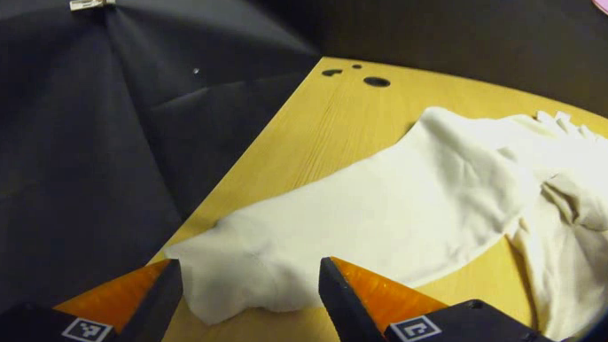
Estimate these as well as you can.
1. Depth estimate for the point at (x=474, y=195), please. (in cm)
25.7
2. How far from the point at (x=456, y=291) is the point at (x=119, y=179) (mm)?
595
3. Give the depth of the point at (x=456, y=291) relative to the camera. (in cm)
19.4
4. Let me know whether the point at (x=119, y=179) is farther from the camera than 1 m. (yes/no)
no
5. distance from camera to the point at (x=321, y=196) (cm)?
26.2
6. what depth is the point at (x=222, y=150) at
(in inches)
25.4
